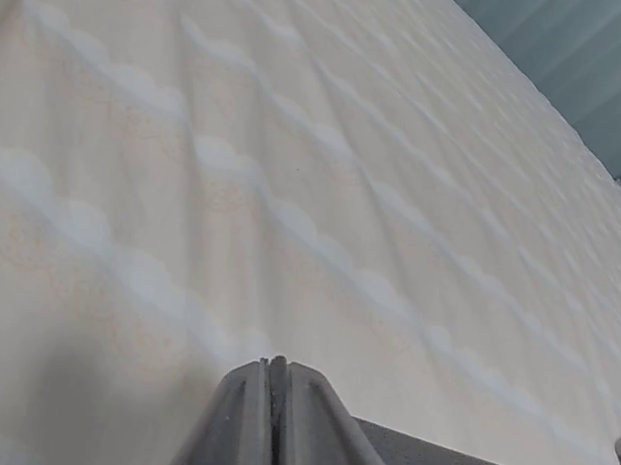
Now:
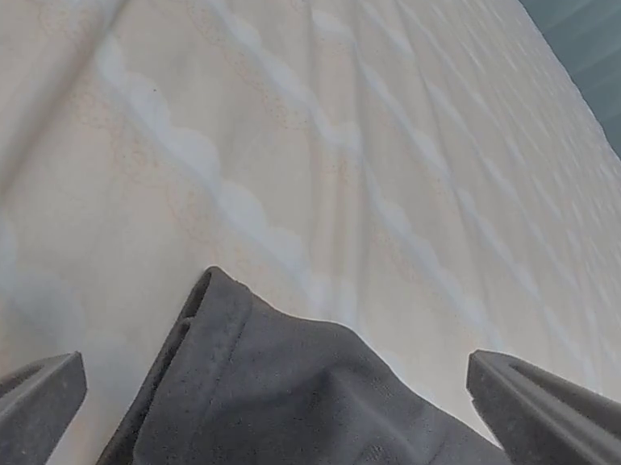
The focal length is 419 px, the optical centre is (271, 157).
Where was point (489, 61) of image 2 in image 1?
[451, 110]
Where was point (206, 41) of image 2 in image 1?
[12, 264]
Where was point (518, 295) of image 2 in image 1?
[516, 427]
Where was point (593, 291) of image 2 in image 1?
[603, 351]
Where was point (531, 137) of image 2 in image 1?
[511, 190]
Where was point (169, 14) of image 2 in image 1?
out of view
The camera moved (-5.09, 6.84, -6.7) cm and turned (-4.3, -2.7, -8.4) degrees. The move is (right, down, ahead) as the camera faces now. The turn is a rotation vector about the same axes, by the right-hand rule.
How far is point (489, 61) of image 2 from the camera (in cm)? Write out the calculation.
Same point in image 1: (451, 110)
Lens distortion: too large to triangulate
Estimated depth ≈ 48.0 cm
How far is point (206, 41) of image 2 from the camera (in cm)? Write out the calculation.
Same point in image 1: (12, 264)
Lens distortion: too large to triangulate
Estimated depth ≈ 19.4 cm
